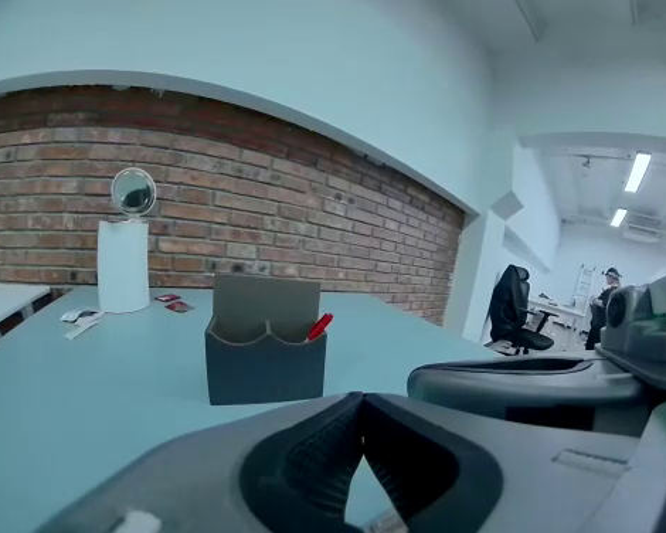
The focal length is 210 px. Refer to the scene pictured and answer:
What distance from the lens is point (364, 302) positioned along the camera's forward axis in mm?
871

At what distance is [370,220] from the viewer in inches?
40.32

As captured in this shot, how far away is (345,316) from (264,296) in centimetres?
40.1

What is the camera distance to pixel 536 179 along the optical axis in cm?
211.8

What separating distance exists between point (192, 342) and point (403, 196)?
1112 millimetres

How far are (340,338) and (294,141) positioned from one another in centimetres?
74.4

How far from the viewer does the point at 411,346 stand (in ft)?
1.59

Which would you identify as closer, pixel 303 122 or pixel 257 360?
pixel 257 360

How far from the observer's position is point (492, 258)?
4.626 feet

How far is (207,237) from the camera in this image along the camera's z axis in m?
0.70

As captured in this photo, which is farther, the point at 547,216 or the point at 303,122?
the point at 547,216

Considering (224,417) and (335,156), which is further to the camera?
(335,156)

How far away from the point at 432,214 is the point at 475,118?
81.8 cm

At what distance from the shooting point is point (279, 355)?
255 mm

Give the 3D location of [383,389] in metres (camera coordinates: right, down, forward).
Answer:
(0.080, 0.201, 0.308)

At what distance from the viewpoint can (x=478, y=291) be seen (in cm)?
136.6

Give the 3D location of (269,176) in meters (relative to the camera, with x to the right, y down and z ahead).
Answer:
(-0.235, -0.335, 0.771)

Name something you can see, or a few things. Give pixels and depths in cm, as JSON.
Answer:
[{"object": "holder", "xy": [264, 348], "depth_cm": 24.8}]
